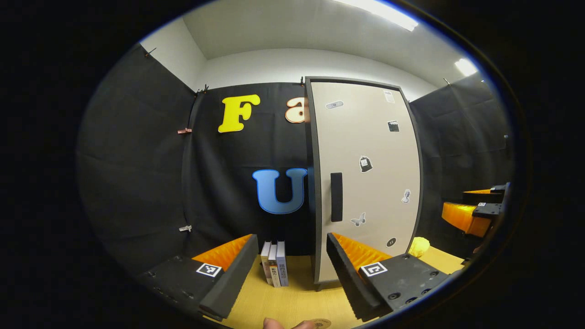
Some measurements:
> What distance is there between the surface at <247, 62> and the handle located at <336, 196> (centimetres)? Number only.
136.3
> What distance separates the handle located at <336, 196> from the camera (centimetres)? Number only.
35.0
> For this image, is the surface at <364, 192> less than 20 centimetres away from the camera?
No
